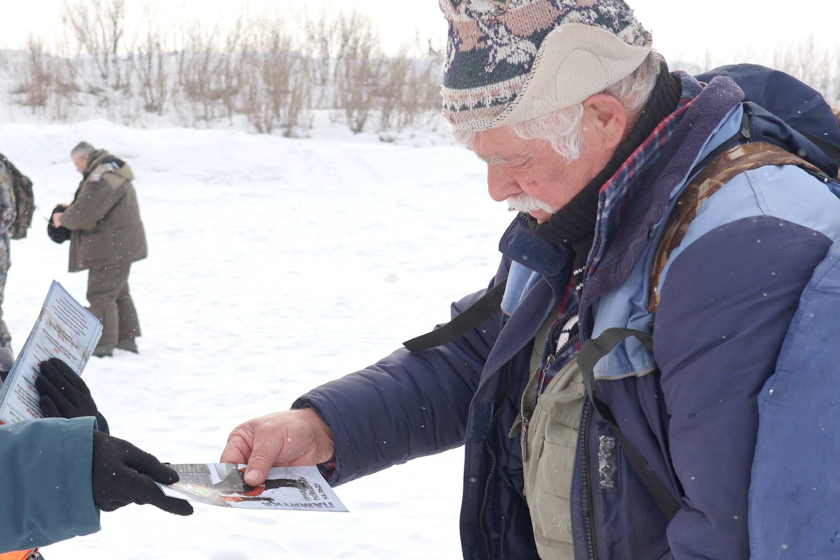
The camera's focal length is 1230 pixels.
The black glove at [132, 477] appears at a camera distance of 145.4 cm.
